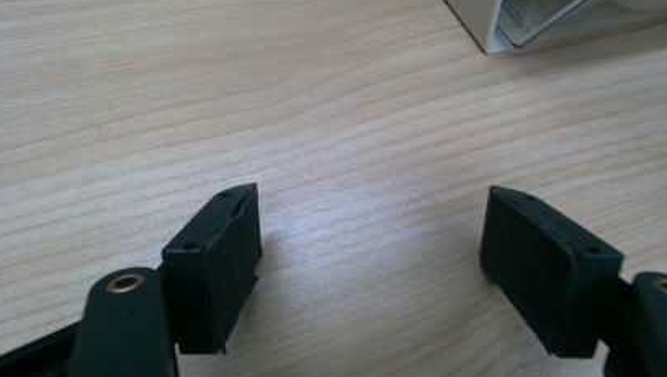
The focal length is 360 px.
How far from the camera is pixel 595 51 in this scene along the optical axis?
15.1 centimetres

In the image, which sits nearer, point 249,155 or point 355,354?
point 355,354

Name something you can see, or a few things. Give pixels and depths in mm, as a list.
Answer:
- organizer (481,13): 145 mm
- table (332,116): 134 mm

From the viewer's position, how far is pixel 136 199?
117 millimetres

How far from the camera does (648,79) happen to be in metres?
0.142

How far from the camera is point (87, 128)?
132 millimetres

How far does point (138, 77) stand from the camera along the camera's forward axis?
14.4 centimetres

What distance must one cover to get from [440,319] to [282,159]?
0.072 metres

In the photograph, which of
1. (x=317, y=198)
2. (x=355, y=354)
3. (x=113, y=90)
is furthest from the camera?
(x=113, y=90)

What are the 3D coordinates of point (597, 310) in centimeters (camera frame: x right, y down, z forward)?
(4.6, 2.1, 6.0)

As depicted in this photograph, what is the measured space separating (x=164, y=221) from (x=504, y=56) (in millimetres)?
148

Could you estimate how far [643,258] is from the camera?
0.347 ft

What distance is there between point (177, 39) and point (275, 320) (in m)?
0.128

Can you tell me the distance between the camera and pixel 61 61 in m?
0.149

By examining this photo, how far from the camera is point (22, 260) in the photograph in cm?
10.7

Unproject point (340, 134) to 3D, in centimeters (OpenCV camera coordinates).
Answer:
(0.3, -2.0, 13.0)

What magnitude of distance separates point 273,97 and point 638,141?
0.447 feet

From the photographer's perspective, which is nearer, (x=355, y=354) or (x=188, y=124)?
(x=355, y=354)
